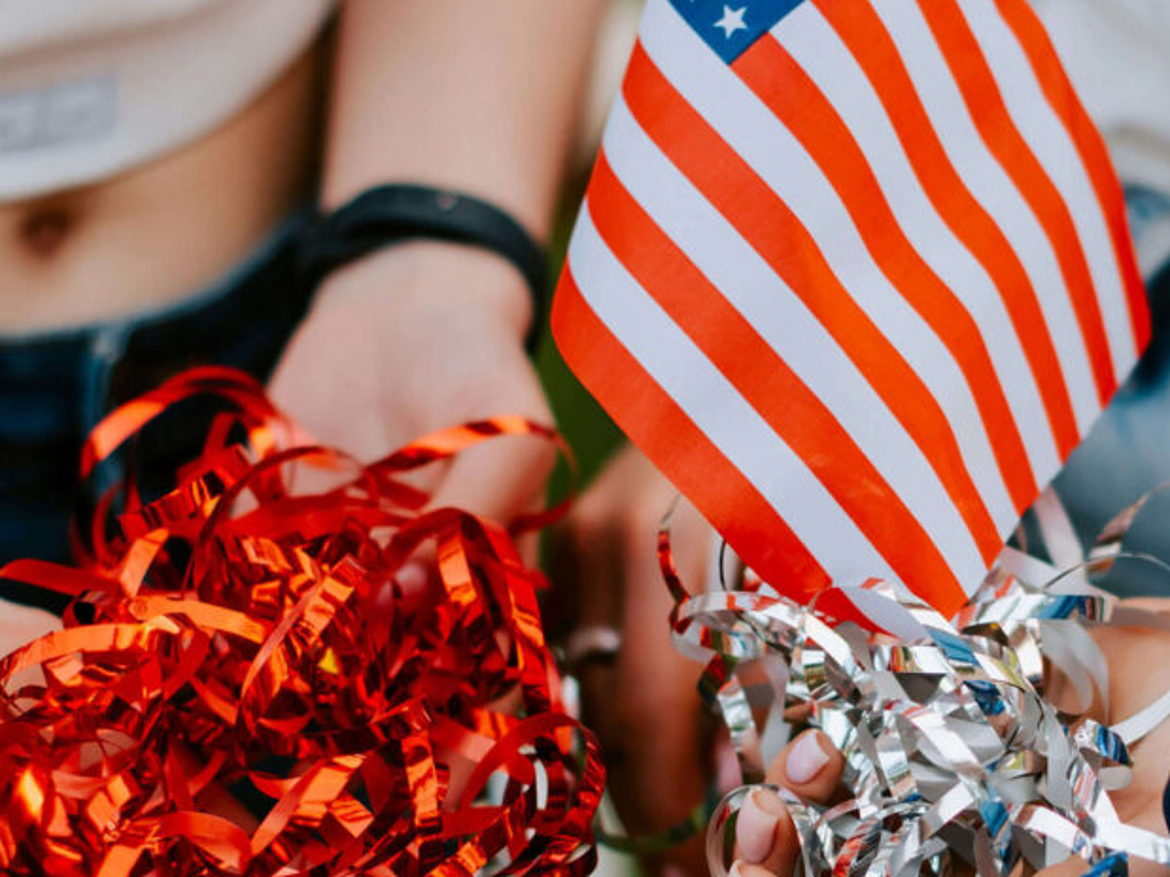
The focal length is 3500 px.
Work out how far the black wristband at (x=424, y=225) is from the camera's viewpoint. The camera is 91.6 cm from the black wristband at (x=424, y=225).
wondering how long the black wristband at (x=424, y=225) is Roughly 6.3 cm at its longest.
